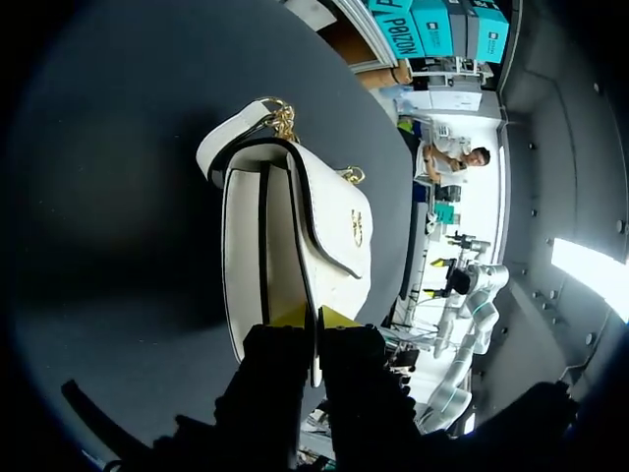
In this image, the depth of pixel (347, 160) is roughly 30.9 centimetres.
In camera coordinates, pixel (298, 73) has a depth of 18.9 centimetres.
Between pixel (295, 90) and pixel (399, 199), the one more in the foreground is pixel (295, 90).
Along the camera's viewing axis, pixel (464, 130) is 367.4 centimetres out.
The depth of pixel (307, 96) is 20.9 centimetres.
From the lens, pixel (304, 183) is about 10.1 centimetres away.
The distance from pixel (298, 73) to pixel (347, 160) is 15.7 centimetres.
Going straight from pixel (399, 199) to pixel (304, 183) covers 64.3 centimetres.
